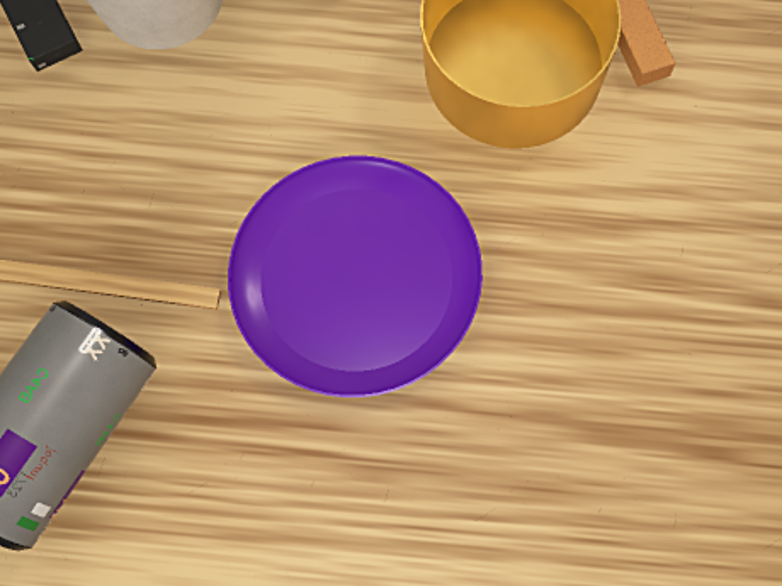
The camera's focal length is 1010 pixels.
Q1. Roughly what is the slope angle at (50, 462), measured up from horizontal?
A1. Roughly 49°

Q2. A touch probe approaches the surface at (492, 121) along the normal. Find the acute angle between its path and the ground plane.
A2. Roughly 2°

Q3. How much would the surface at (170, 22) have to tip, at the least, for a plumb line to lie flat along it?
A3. Roughly 6°

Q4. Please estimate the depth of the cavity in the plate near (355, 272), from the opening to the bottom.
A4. Roughly 0.4 inches

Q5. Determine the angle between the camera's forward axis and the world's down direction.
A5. Roughly 17°

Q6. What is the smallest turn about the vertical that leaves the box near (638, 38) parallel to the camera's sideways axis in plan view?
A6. Roughly 71°

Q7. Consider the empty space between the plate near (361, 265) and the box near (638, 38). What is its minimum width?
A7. Roughly 5.6 inches

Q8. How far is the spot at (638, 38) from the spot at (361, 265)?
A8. Roughly 8.9 inches

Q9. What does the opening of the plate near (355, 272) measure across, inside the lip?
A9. Roughly 5.8 inches

